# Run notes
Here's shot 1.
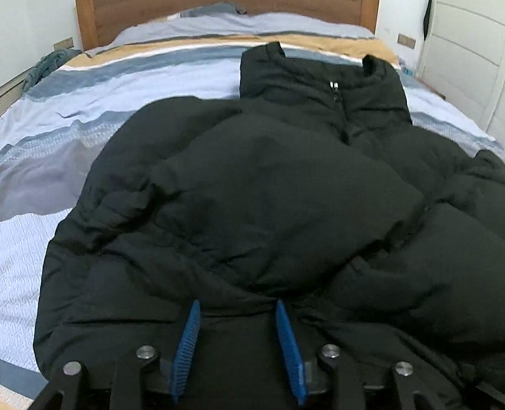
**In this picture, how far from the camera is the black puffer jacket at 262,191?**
0.114 meters.

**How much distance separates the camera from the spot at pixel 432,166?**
0.238 meters.

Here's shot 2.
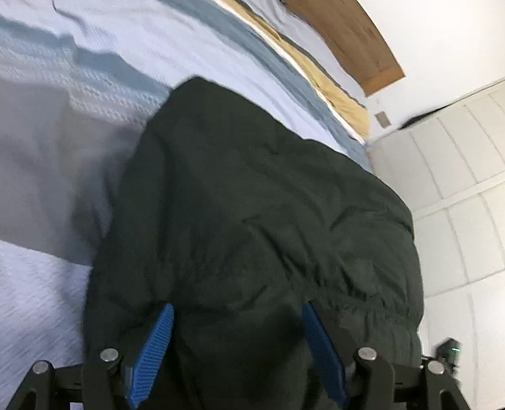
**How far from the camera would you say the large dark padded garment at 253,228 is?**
0.139 meters.

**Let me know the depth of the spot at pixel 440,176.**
1.397 meters.

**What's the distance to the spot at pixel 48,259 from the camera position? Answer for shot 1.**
0.115 meters.

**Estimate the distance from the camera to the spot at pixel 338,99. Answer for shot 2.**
1.116 meters.

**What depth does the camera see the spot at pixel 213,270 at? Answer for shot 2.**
0.123 meters.

